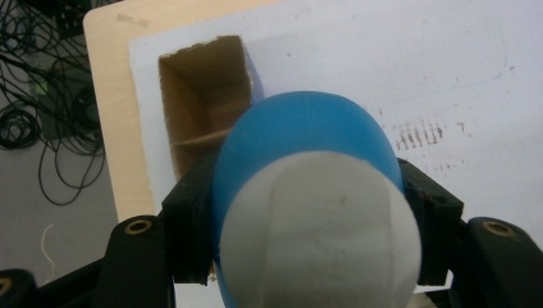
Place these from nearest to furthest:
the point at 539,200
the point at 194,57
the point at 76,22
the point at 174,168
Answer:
1. the point at 174,168
2. the point at 194,57
3. the point at 539,200
4. the point at 76,22

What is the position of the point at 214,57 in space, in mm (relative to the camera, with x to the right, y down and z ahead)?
(-70, -120, 343)

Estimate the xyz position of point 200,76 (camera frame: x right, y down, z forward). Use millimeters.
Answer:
(-100, -110, 391)

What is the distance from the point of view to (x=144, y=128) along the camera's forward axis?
1.608 ft

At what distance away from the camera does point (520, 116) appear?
0.422 metres

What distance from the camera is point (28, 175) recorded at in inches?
51.28

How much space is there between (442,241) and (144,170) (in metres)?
0.503

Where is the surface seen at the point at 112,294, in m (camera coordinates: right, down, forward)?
(-0.030, 0.026, 0.051)

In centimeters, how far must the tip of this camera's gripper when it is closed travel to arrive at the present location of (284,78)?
37.2

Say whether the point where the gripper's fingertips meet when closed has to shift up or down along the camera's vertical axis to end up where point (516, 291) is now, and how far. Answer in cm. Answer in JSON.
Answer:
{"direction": "down", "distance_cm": 1.8}

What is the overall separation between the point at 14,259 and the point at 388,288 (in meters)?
1.816

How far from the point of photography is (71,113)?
4.070 feet

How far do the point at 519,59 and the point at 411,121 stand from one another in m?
0.185

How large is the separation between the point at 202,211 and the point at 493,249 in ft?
0.230

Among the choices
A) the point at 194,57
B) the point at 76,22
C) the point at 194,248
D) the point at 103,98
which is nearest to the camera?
the point at 194,248

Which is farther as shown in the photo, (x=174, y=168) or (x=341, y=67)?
(x=341, y=67)

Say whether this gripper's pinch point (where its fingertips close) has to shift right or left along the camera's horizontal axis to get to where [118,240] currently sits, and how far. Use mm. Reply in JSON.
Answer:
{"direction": "left", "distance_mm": 45}

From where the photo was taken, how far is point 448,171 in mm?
430

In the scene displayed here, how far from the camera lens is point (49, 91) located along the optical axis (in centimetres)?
124.7

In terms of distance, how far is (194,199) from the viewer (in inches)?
2.90

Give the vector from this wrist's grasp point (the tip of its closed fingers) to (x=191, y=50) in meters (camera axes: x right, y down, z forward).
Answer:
(-0.100, -0.125, 0.201)

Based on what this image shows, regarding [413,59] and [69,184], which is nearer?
[413,59]

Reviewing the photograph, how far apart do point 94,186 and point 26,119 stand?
1.470ft

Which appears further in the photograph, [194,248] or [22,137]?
[22,137]

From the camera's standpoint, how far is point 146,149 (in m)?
0.488

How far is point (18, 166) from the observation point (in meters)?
1.308

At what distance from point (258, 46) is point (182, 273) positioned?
0.447m
